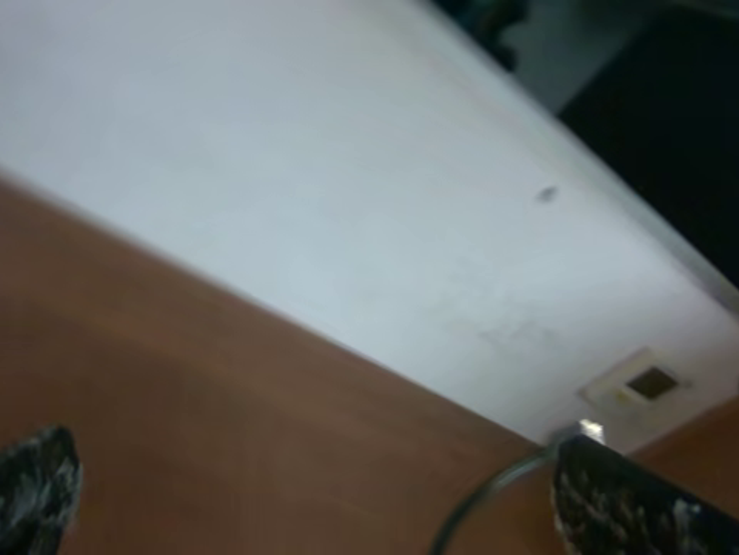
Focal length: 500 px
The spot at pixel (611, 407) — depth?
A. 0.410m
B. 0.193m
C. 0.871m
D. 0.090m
C

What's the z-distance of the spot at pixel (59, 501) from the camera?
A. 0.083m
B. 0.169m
A

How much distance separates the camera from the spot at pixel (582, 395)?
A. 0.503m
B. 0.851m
B

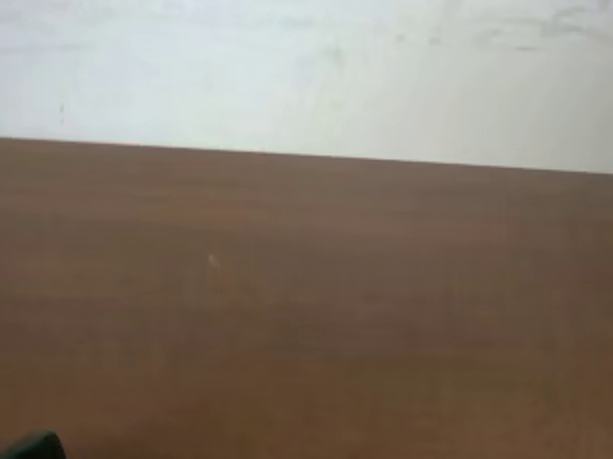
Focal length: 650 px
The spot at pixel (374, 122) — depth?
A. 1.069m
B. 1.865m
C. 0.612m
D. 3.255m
C

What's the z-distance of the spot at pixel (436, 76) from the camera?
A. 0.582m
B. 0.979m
A

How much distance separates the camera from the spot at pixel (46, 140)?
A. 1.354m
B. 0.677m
B

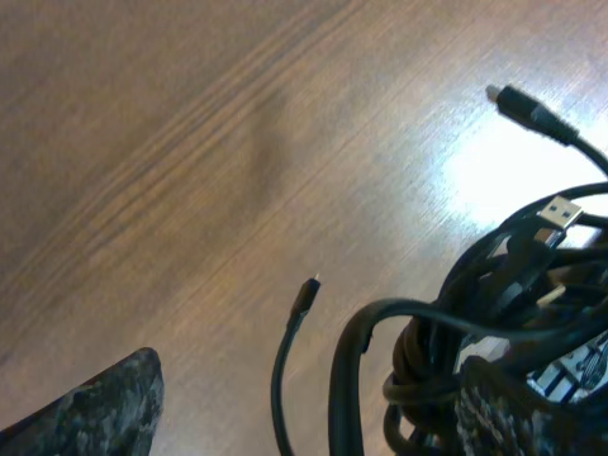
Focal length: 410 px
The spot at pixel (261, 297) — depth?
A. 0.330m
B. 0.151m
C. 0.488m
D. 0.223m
A

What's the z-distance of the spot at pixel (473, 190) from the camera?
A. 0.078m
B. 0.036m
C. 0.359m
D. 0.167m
C

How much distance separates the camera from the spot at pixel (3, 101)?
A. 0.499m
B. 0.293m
B

